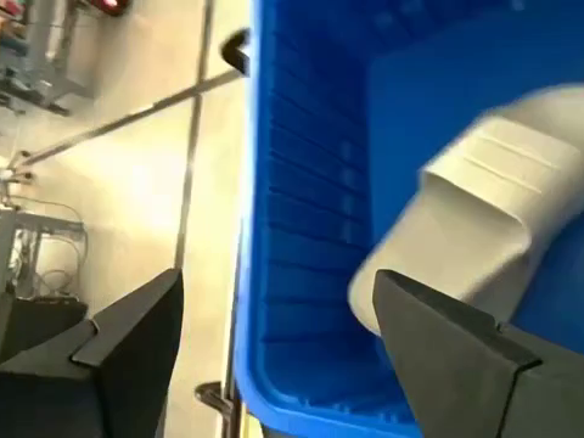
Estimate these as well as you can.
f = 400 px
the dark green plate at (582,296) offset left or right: No dark green plate in this image
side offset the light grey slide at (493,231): 179 millimeters right
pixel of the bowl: Not in frame
